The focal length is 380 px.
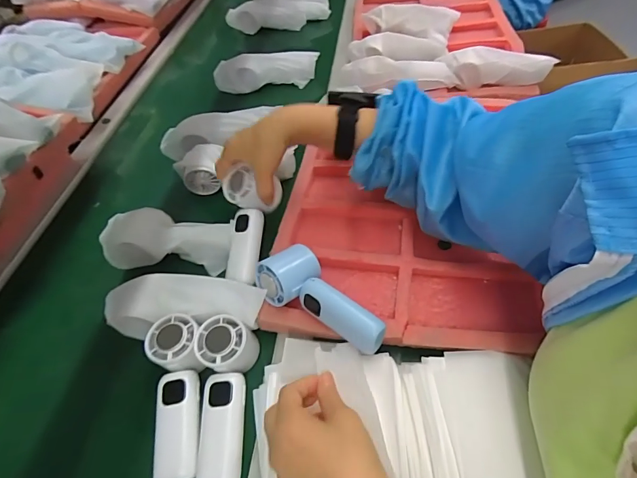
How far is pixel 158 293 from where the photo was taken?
43.6cm

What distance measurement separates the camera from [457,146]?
1.178ft

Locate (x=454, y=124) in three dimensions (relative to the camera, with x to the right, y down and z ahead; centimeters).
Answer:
(15.0, -12.6, 40.7)

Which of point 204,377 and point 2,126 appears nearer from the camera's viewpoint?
point 204,377

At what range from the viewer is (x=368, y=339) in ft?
1.21

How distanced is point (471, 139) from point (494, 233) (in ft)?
0.30

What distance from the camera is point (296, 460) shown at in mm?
281

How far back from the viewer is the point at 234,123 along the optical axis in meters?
0.63

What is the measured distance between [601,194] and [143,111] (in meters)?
0.99

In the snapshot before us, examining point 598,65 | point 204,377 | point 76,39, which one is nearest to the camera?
point 204,377

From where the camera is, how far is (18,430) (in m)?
0.47

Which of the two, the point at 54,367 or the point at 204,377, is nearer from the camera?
the point at 204,377

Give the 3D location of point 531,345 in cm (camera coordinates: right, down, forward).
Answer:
(21.6, 10.7, 36.5)

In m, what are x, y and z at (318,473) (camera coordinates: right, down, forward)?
(0.001, 0.169, 0.273)

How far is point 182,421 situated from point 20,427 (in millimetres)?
240

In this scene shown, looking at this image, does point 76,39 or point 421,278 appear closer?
point 421,278

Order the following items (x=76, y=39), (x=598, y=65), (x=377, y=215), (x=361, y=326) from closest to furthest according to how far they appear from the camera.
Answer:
1. (x=361, y=326)
2. (x=377, y=215)
3. (x=76, y=39)
4. (x=598, y=65)

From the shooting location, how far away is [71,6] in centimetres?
93.5

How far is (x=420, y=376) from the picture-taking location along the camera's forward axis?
37.1cm

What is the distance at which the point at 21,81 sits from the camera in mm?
737

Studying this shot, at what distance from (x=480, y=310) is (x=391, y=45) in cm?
53.5

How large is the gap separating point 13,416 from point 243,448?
1.010ft

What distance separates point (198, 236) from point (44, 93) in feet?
1.62
